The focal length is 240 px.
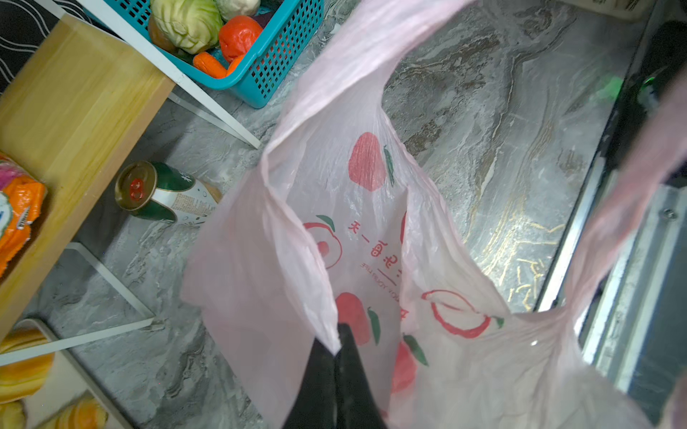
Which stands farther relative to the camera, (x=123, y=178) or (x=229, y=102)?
(x=229, y=102)

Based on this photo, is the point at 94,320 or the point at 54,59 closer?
the point at 54,59

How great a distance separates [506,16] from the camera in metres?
0.353

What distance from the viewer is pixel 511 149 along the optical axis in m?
0.308

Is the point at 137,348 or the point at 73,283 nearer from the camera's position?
the point at 137,348

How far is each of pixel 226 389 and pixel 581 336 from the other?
41.3cm

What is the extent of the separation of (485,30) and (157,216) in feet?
1.648

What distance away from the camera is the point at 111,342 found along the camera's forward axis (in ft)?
1.154

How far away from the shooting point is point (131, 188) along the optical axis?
0.865 feet

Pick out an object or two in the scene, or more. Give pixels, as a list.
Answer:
- pink plastic bag (372,230)

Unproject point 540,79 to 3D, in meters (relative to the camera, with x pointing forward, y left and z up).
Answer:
(0.322, -0.273, 0.152)

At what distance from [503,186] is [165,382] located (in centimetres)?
50.4

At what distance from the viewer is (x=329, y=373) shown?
0.067 m

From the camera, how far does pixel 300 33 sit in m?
0.371

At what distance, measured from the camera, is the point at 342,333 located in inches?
3.30

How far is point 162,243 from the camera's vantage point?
14.73 inches

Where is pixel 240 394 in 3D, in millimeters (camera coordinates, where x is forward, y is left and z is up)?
(302, 123, -228)

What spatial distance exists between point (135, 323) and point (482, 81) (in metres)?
0.566
